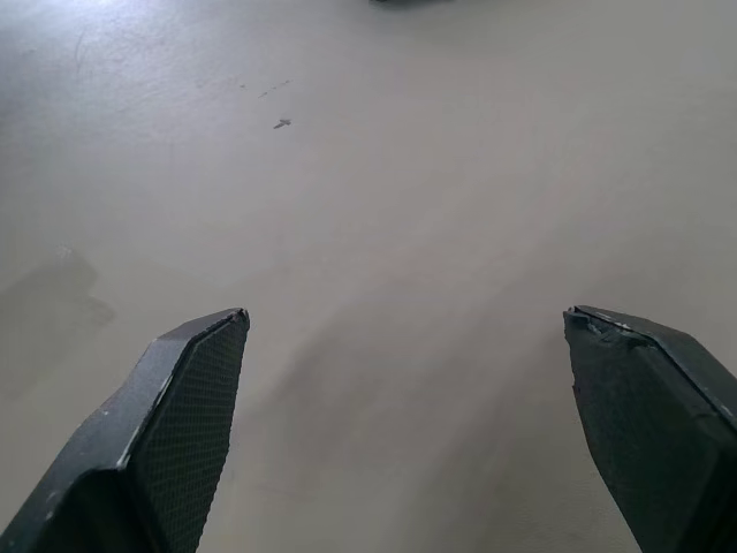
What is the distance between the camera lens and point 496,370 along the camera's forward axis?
11.8 centimetres

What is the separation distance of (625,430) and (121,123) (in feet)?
0.853

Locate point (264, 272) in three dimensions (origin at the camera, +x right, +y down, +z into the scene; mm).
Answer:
(-34, -1, 158)

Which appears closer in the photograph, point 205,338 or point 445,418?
point 205,338

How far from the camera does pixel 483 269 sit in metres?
0.141

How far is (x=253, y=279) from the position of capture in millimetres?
157

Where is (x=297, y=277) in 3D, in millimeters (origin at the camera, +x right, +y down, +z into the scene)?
(-22, 0, 154)

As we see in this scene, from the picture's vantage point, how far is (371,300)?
0.142 m

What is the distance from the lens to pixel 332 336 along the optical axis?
137mm

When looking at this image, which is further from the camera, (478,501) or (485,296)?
(485,296)

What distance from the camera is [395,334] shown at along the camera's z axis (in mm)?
134

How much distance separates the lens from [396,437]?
0.115 meters

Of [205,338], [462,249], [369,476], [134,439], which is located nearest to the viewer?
[134,439]

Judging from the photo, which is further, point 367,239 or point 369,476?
point 367,239

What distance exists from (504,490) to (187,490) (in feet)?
0.209

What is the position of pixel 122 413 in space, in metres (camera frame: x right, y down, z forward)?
(-0.033, 0.018, 0.061)

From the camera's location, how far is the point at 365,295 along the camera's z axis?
5.67 inches

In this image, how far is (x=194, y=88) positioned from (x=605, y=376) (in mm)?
244

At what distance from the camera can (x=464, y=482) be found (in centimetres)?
10.2

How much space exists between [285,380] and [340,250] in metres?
0.049

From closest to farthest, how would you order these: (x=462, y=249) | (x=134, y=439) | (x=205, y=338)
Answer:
(x=134, y=439)
(x=205, y=338)
(x=462, y=249)

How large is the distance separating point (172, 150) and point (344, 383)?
15.2 cm

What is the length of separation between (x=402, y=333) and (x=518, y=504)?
55 mm
